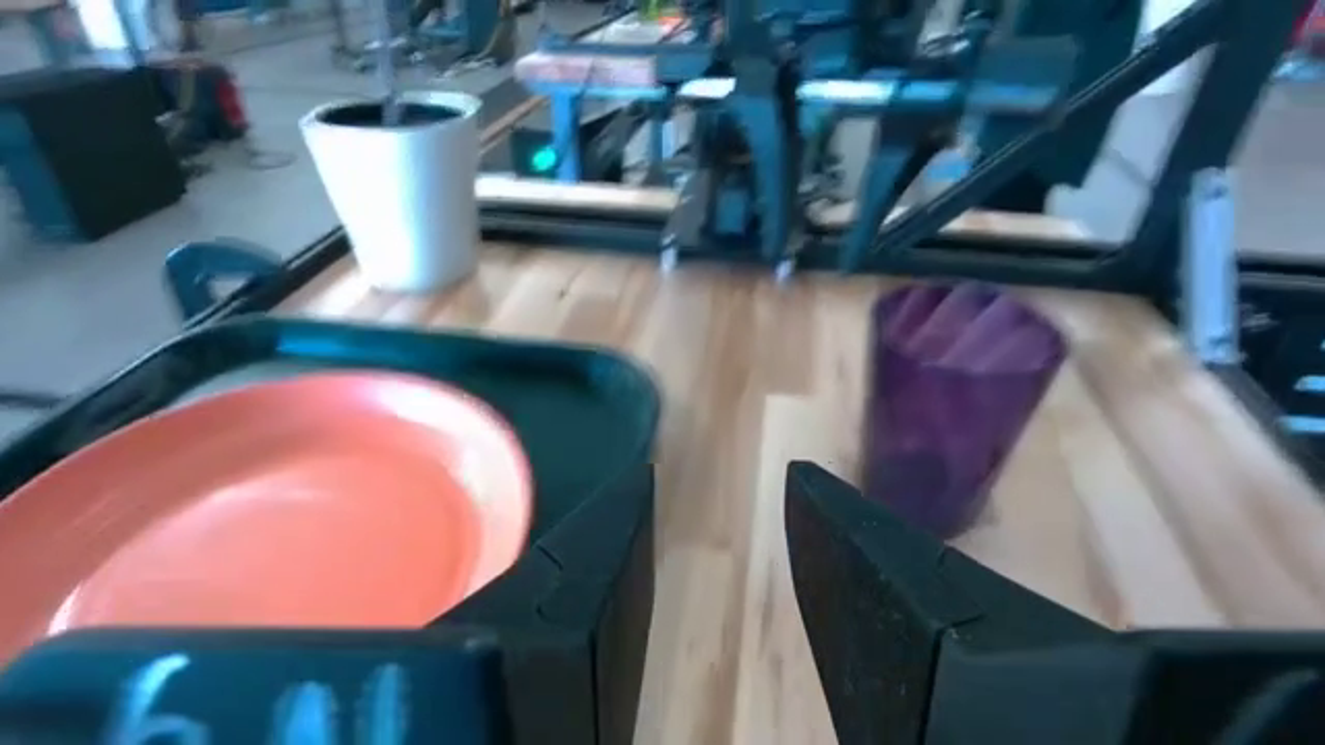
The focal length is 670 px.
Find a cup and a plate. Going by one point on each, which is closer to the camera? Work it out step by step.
Cup: at (957, 404), depth ≈ 29.5 cm
Plate: at (272, 508), depth ≈ 35.8 cm
Compare the depths: 29.5 < 35.8
Closer to the camera: cup
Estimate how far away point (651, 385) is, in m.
0.426
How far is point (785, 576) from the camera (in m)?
0.333
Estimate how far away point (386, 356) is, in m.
0.482
